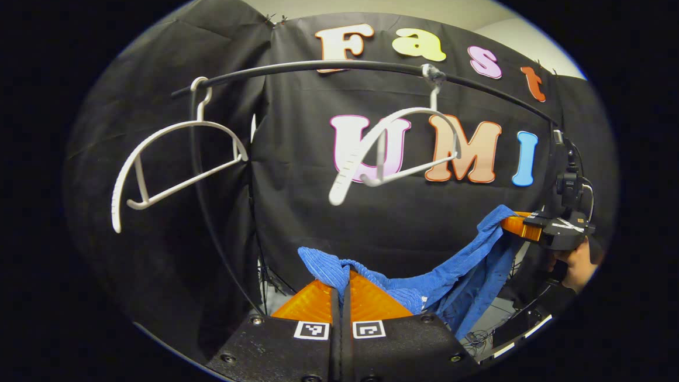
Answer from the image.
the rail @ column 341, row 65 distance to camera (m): 0.206
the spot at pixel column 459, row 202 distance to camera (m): 0.683
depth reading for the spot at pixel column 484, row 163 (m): 0.598
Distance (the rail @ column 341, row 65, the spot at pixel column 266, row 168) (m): 0.670
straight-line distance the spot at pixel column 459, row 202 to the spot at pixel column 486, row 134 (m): 0.358
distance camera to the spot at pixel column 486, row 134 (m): 0.560
